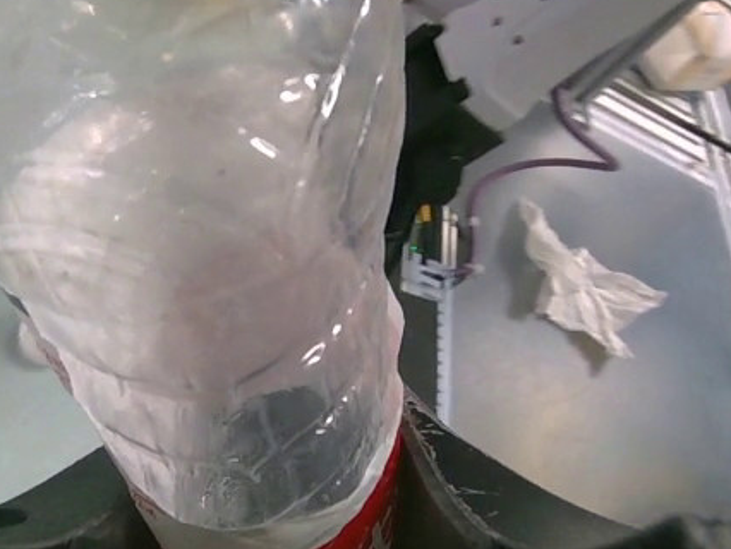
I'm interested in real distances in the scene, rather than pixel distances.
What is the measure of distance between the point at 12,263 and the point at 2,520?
28 millimetres

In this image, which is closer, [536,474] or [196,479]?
[196,479]

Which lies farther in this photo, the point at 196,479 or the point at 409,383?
the point at 409,383

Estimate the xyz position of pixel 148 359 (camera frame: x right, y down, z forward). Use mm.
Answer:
(-24, 9, 72)

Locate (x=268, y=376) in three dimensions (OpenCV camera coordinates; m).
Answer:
(-0.011, 0.012, 0.076)

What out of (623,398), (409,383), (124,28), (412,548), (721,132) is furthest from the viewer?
(721,132)

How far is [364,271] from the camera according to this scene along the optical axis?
0.266ft

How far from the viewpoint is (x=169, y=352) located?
0.236 ft

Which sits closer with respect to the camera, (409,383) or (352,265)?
(352,265)

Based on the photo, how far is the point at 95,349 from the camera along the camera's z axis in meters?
0.072

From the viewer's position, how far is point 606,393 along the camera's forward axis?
0.570 meters

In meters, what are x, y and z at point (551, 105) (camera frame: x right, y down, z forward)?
(0.197, -0.180, 0.749)

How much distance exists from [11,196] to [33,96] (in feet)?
0.036

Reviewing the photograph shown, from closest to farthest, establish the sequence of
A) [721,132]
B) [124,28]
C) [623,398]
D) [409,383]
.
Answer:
[124,28] → [409,383] → [623,398] → [721,132]

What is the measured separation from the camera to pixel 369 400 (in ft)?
0.286

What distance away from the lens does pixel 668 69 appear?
87.3 centimetres

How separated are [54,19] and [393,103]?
1.50 inches

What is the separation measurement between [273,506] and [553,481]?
1.494ft

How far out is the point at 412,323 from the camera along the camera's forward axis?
0.500 m

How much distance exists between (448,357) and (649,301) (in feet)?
0.714

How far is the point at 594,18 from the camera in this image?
373mm

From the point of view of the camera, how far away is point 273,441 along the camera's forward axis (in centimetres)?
7.9
